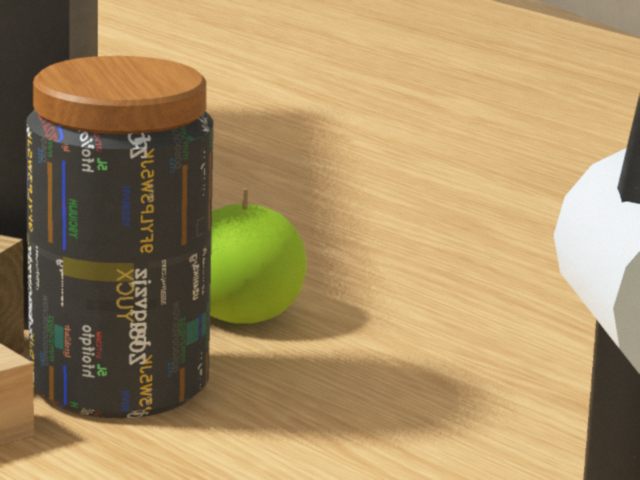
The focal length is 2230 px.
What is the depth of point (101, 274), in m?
0.95
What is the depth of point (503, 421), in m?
0.99
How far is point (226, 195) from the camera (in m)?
1.28
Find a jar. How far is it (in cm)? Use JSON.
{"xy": [119, 235], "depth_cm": 94.9}
